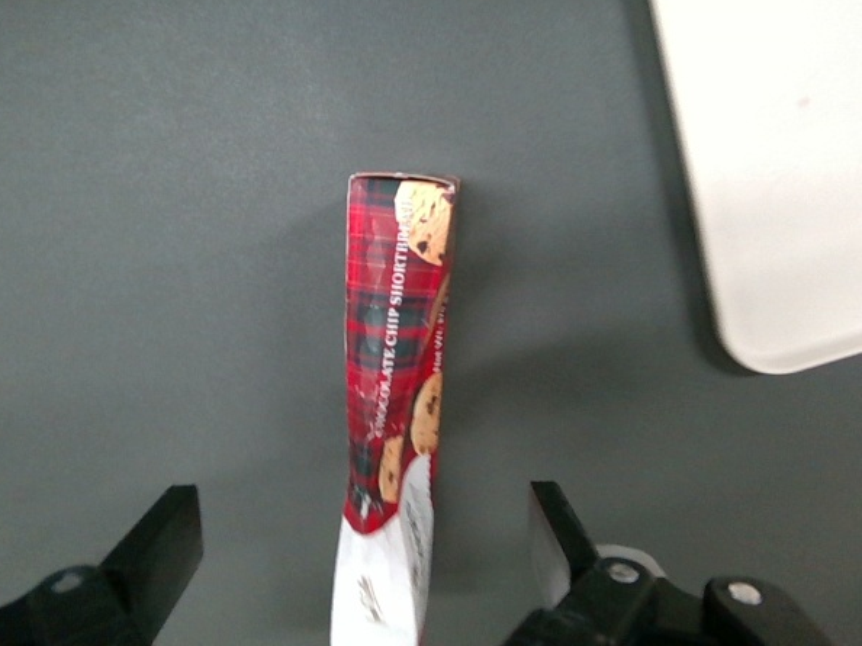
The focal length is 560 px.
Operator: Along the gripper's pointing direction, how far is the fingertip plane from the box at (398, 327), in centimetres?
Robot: About 5 cm.
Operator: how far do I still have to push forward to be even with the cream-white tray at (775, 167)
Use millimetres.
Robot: Approx. 144 mm.
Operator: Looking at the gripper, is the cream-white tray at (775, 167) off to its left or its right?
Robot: Right, judging by the image.
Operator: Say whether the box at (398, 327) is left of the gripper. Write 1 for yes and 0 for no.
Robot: 0
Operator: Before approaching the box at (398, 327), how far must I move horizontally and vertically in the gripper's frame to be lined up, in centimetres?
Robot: Shift 1 cm right and 4 cm up.
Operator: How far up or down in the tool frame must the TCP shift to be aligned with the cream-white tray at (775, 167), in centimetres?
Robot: Shift 10 cm up.
